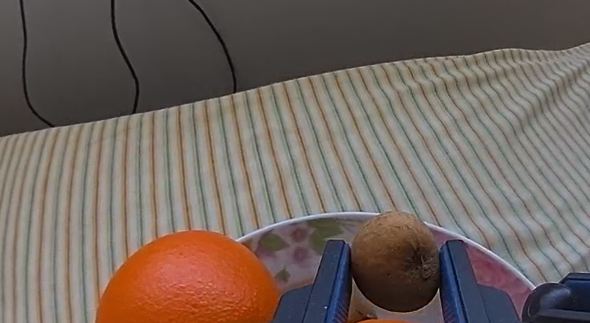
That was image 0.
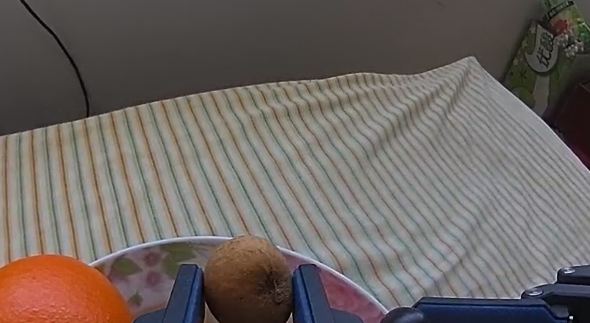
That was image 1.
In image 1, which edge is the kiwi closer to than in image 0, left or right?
left
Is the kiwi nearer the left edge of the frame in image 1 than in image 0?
yes
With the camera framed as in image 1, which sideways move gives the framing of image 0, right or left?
left
